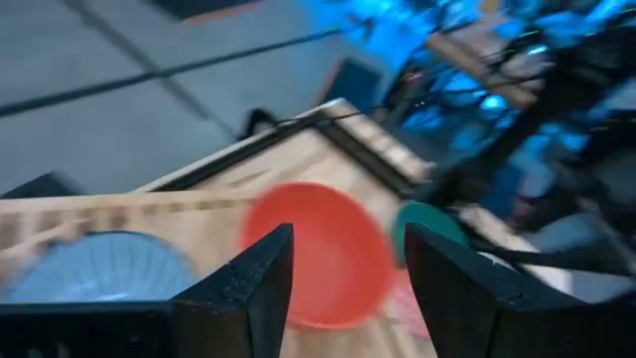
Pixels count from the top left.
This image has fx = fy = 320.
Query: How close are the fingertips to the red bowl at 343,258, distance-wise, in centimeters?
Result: It measures 25.6 cm.
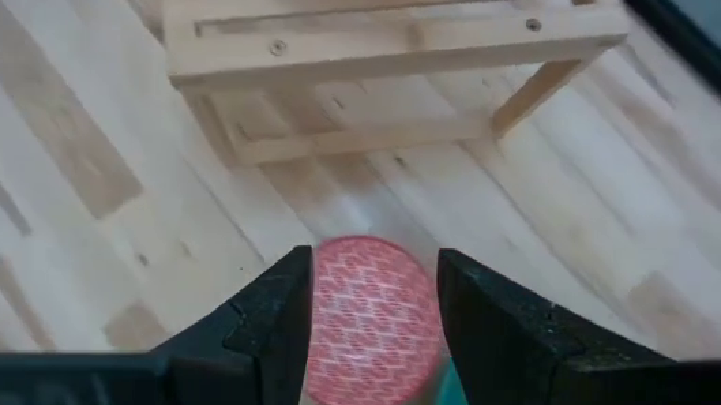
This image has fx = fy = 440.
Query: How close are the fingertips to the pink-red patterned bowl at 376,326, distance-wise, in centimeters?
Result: It measures 20.2 cm.
